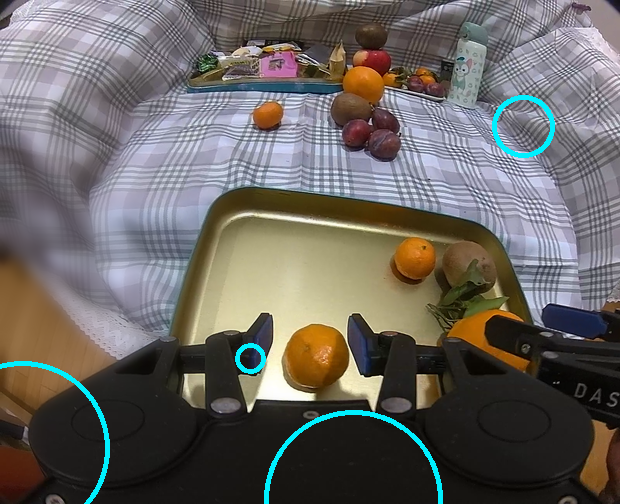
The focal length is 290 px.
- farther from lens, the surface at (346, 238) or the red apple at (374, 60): the red apple at (374, 60)
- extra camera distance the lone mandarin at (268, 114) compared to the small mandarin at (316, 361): 20.1 centimetres
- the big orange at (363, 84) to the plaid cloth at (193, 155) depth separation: 6.1 centimetres
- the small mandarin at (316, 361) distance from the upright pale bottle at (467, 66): 60.0 centimetres
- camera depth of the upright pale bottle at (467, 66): 42.9 centimetres
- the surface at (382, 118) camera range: 35.7 centimetres
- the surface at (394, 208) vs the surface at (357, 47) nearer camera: the surface at (394, 208)
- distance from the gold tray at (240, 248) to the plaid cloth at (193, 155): 16.5 centimetres
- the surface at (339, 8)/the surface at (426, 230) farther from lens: the surface at (339, 8)
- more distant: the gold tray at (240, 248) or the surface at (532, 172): the surface at (532, 172)
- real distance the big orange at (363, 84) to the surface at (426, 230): 26.6 centimetres
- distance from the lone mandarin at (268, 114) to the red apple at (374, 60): 26.9 centimetres
